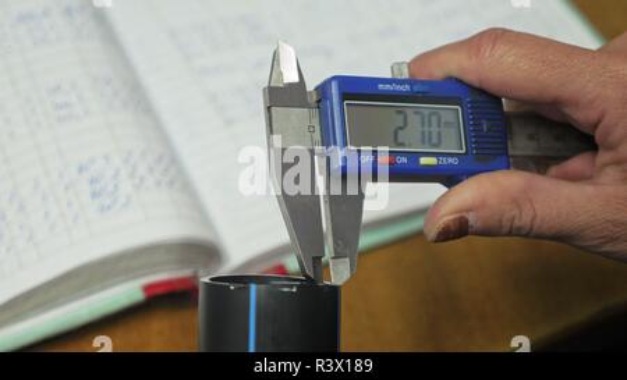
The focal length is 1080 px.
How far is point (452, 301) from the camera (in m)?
0.42
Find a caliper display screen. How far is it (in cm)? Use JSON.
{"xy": [404, 127], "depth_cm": 35.9}
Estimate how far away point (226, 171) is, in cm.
41.7
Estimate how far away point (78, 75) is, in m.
0.41
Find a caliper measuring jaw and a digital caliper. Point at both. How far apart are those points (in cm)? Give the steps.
Caliper measuring jaw: pixel (303, 176), depth ≈ 34.1 cm
Digital caliper: pixel (392, 144), depth ≈ 35.5 cm
Gap across the image ≈ 3.1 cm
Depth gap = 35.5 - 34.1 = 1.4 cm
Total distance = sqrt(gap across the image^2 + depth gap^2) = sqrt(3.1^2 + 1.4^2) = 3.4 cm
